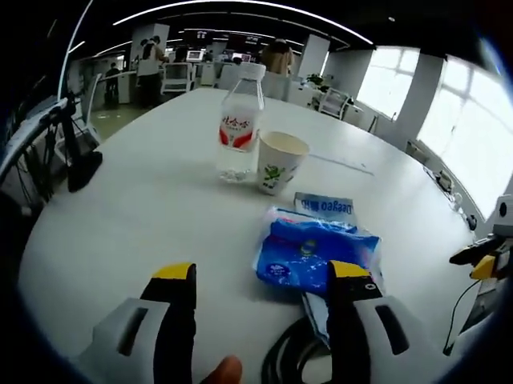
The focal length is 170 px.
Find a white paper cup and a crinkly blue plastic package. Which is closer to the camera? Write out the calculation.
White paper cup: pixel (282, 152), depth ≈ 20.3 cm
Crinkly blue plastic package: pixel (300, 243), depth ≈ 15.7 cm
Compare the depths: 15.7 < 20.3
Closer: crinkly blue plastic package
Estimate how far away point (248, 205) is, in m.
0.236
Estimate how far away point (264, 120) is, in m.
0.517
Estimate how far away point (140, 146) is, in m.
0.285
